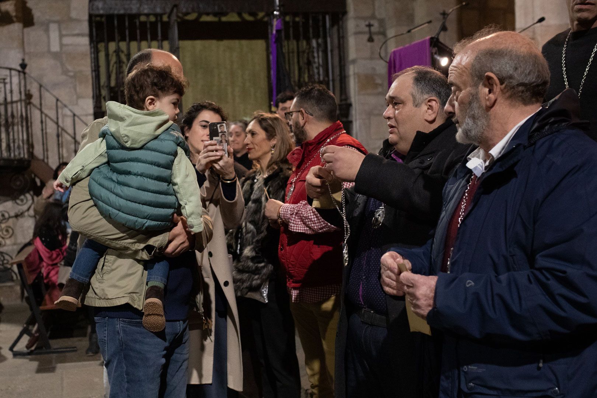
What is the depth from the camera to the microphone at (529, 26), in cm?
424.0
